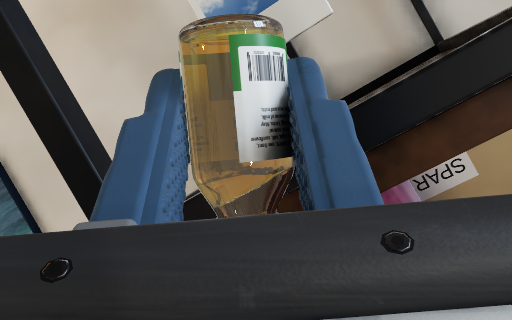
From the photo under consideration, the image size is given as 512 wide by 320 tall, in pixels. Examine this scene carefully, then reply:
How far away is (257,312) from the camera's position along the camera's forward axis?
0.064 m

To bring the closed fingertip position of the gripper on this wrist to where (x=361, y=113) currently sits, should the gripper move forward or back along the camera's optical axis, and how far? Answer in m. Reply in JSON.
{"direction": "forward", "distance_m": 0.030}

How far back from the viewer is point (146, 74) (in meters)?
1.127

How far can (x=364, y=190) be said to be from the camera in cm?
10.1

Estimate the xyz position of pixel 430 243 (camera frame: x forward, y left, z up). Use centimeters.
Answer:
(7.1, -2.5, -1.2)

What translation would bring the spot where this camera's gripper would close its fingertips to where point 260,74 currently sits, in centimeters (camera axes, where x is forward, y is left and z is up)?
(-2.6, -0.7, 0.1)

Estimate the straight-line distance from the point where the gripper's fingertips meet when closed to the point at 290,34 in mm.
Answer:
340

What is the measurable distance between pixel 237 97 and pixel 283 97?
1.5cm

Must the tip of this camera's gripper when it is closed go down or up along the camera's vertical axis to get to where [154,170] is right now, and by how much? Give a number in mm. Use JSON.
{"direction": "down", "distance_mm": 25}

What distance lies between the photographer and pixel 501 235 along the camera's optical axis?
71 millimetres

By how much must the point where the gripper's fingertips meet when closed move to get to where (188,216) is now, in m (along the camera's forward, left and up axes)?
(0.056, 0.024, -0.048)

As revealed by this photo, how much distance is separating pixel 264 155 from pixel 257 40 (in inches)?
1.25

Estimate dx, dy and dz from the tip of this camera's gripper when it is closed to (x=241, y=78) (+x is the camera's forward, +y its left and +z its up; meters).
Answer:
(-0.028, -0.002, -0.001)

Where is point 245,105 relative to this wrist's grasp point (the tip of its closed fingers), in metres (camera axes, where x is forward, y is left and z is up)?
(-0.028, -0.003, -0.008)

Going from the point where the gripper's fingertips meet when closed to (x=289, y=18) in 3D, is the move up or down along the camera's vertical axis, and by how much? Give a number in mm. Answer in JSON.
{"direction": "up", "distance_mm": 116}

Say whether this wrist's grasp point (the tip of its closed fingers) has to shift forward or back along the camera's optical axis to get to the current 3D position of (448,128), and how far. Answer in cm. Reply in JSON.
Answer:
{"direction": "forward", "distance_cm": 2.5}

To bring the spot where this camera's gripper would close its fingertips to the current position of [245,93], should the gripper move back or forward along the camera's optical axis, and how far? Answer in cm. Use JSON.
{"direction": "back", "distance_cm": 2.8}

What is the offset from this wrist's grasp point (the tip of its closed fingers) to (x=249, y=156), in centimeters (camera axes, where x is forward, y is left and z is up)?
(-2.7, -0.4, -2.2)

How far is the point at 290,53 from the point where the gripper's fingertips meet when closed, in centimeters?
86.3

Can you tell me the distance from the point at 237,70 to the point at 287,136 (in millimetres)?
24
